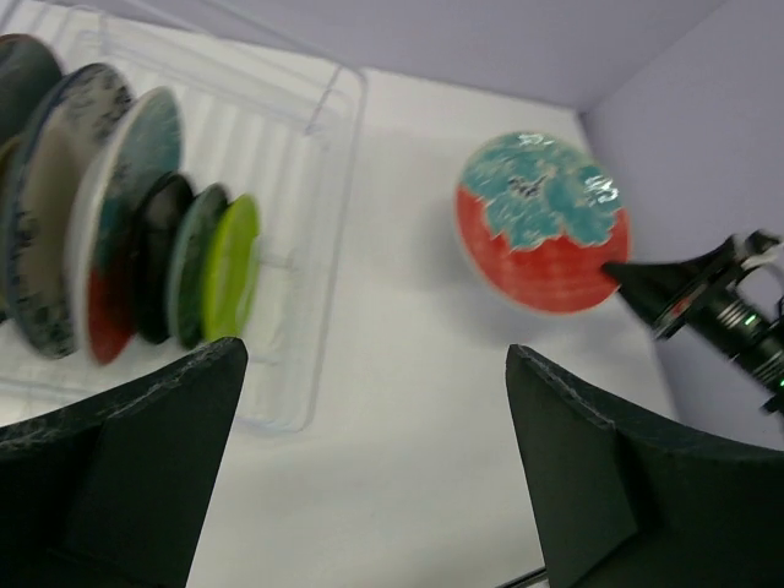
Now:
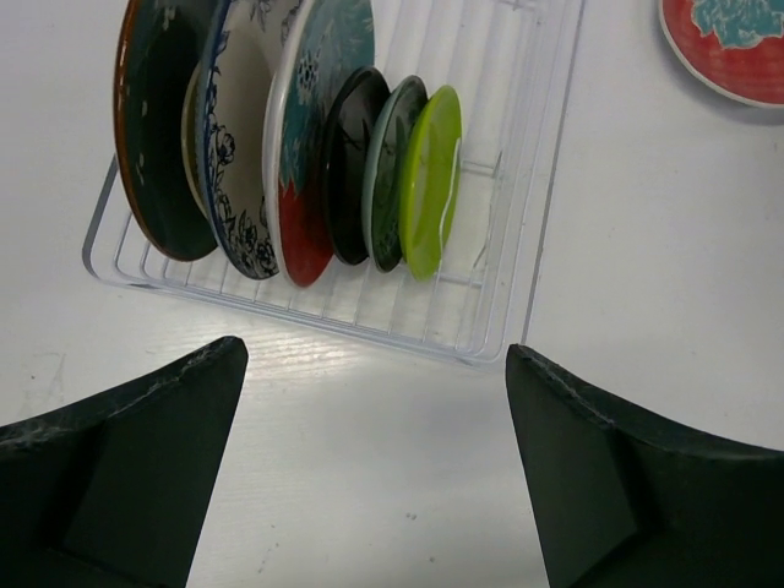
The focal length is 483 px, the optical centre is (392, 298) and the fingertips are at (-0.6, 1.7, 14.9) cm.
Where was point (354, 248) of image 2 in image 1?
[157, 328]
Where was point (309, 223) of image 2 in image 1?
[110, 306]
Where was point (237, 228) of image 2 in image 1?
[30, 308]
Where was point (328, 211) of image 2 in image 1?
[133, 293]
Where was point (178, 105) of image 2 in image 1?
out of view
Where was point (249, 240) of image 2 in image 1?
[41, 321]
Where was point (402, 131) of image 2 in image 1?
[206, 227]
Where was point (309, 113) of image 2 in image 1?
[118, 206]
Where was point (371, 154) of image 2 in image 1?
[177, 245]
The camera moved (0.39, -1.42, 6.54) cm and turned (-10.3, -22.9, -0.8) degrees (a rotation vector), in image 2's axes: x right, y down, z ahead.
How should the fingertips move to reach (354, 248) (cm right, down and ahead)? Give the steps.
In image 1: (157, 328)
Lens distortion: small, but there's too little parallax to triangulate reliably
Depth by eye ≈ 36.8 cm
Right of the camera = (x − centre x) × depth ÷ focal length = (354 − 392) × 36.8 ÷ 483 = -2.9 cm
Down from the camera = (y − centre y) × depth ÷ focal length = (248 − 298) × 36.8 ÷ 483 = -3.8 cm
Offset = (right, down, depth) − fingertips = (-2.9, -3.8, 36.8) − (-0.6, 1.7, 14.9) = (-2.3, -5.5, 21.9) cm
Is that point where the fingertips would close? no
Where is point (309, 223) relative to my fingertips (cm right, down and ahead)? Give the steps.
In image 1: (110, 306)
Lens distortion: small, but there's too little parallax to triangulate reliably
Depth by eye ≈ 32.7 cm
Right of the camera = (x − centre x) × depth ÷ focal length = (309 − 392) × 32.7 ÷ 483 = -5.6 cm
Down from the camera = (y − centre y) × depth ÷ focal length = (223 − 298) × 32.7 ÷ 483 = -5.1 cm
Offset = (right, down, depth) − fingertips = (-5.6, -5.1, 32.7) − (-0.6, 1.7, 14.9) = (-5.0, -6.8, 17.8) cm
Is that point where the fingertips would close? no
